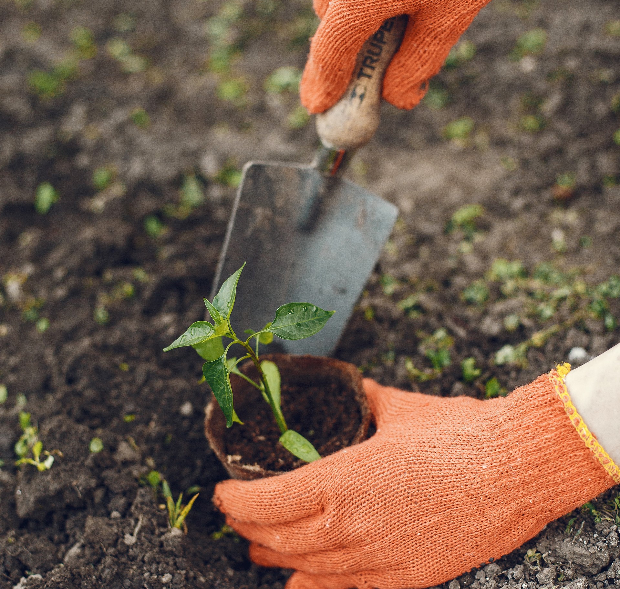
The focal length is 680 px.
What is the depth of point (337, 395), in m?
0.358
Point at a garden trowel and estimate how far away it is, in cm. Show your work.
Pixel: (313, 216)
Edge pixels: (278, 341), (390, 18)
Span in pixels = √((390 - 278)² + (341 - 18)²) = 342 px
Real span ≈ 19.4 cm
Depth = focal length × real span / span in pixels = 680 × 19.4 / 342 = 38.6 cm
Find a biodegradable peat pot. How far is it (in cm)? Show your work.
Pixel: (304, 412)
Edge pixels: (211, 446), (362, 387)
Span in pixels = √((362 - 211)² + (446 - 387)²) = 162 px
Real span ≈ 8.4 cm
Depth = focal length × real span / span in pixels = 680 × 8.4 / 162 = 35.3 cm
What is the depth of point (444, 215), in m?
0.486
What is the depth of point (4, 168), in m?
0.503
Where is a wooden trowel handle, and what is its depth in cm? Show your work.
Pixel: (362, 92)
Edge pixels: (338, 166), (398, 16)
Span in pixels = √((398 - 338)² + (166 - 16)²) = 162 px
Real span ≈ 8.1 cm
Depth = focal length × real span / span in pixels = 680 × 8.1 / 162 = 34.0 cm
